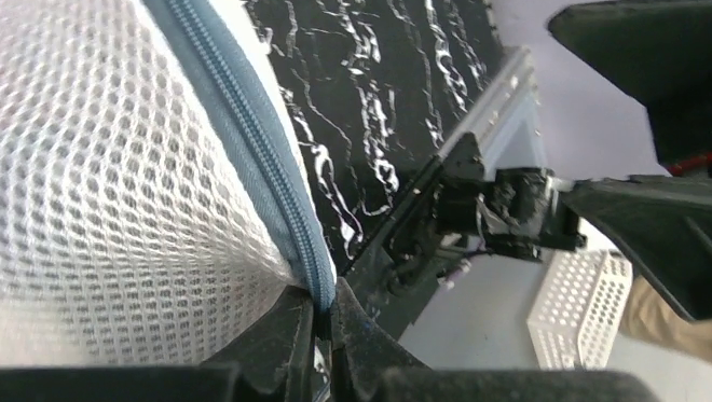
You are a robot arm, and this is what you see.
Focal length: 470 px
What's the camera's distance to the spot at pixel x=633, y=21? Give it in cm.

20.0 cm

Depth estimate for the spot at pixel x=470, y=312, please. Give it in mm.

626 mm

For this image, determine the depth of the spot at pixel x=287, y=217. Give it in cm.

10.8 cm

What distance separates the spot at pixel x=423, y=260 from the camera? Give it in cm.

51.6 cm

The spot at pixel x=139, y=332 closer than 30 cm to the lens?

yes

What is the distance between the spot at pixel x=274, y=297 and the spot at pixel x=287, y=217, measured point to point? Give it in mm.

28 mm

